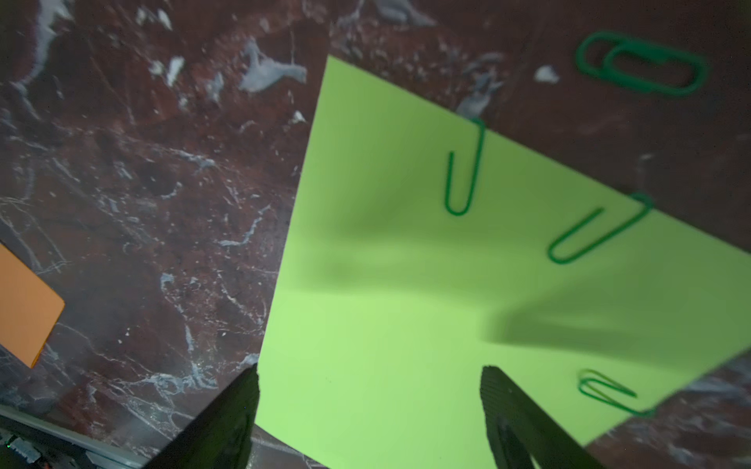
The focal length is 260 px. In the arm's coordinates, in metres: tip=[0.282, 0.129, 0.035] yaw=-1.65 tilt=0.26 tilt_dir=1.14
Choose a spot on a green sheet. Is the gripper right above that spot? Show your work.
Green sheet: at (415, 295)
Where the gripper would land: (384, 328)
Offset right in the picture ≈ 0.013 m
Offset up in the picture ≈ 0.019 m
Picture right, in the arm's axes = (cos(yaw), sin(yaw)) = (cos(-1.65), sin(-1.65)) = (-0.079, -0.997)
Picture up, in the arm's axes = (-sin(yaw), cos(yaw)) = (0.997, -0.079)
Move = offset right * picture right + offset up * picture up = 0.013 * (-0.079, -0.997) + 0.019 * (0.997, -0.079) = (0.018, -0.014) m
Target = tip + move = (0.282, 0.129) + (0.018, -0.014) = (0.300, 0.115) m
Length of the move = sqrt(0.018^2 + (-0.014)^2) = 0.023 m
Lined up (within 0.02 m)? 0.023 >= 0.02, so no
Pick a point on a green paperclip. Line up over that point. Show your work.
Green paperclip: at (632, 46)
Where the gripper would land: (384, 328)
Offset right in the picture ≈ 0.060 m
Offset up in the picture ≈ 0.098 m
Picture right, in the arm's axes = (cos(yaw), sin(yaw)) = (cos(-1.65), sin(-1.65)) = (-0.079, -0.997)
Picture up, in the arm's axes = (-sin(yaw), cos(yaw)) = (0.997, -0.079)
Move = offset right * picture right + offset up * picture up = 0.060 * (-0.079, -0.997) + 0.098 * (0.997, -0.079) = (0.093, -0.068) m
Target = tip + move = (0.282, 0.129) + (0.093, -0.068) = (0.375, 0.061) m
Length of the move = sqrt(0.093^2 + (-0.068)^2) = 0.115 m
Lined up before moving (within 0.02 m)? 0.115 >= 0.02, so no
